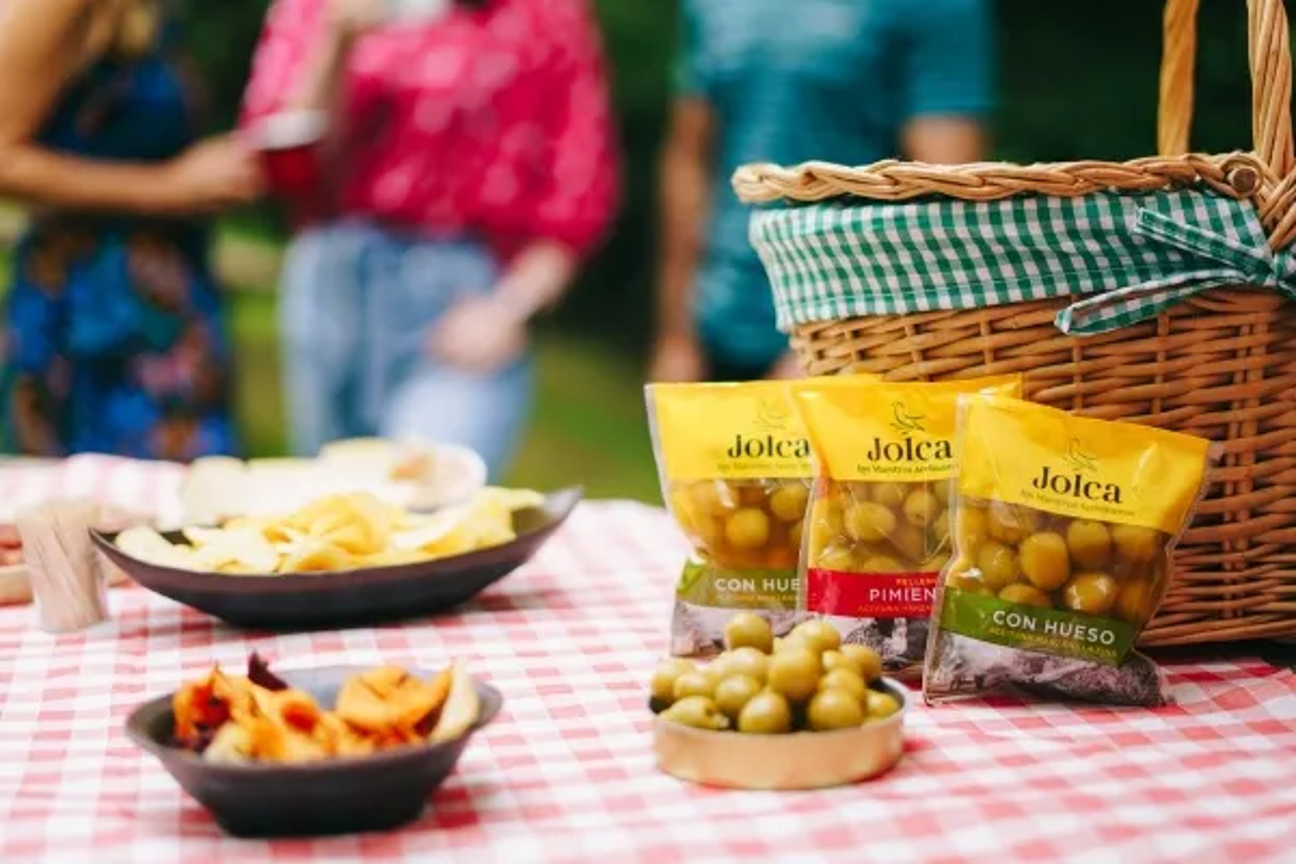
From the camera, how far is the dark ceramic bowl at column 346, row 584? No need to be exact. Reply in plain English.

Approximately 1.5 m.

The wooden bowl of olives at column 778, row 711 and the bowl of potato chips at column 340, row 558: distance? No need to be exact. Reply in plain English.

I'd say 0.4 m.

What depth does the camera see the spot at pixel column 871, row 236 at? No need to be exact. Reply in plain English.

Looks like 1.4 m.

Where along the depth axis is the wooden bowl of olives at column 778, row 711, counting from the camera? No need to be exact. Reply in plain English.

Somewhere near 1.2 m.

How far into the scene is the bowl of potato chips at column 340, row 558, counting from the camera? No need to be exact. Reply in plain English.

The depth is 1.5 m.

